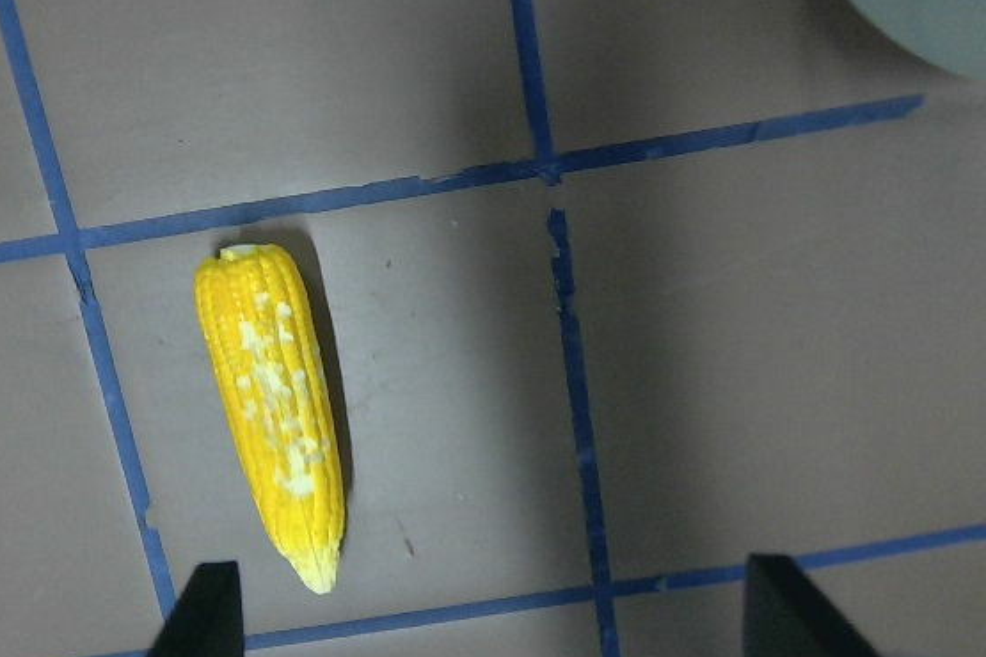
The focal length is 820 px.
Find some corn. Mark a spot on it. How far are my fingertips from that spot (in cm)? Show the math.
Where the fingertips would meet: at (486, 577), depth: about 16.0 cm
Corn: at (253, 309), depth: about 36.9 cm
Forward = object depth - fingertip depth = 36.9 - 16.0 = 20.9 cm
Right of the fingertips: about -8.8 cm
Down from the fingertips: about -4.5 cm
Total distance = sqrt(forward^2 + right^2 + down^2) = sqrt(20.9^2 + (-8.8)^2 + (-4.5)^2) = 23.1 cm
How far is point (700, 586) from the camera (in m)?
0.46
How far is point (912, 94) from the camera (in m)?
0.40
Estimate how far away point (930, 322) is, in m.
0.42
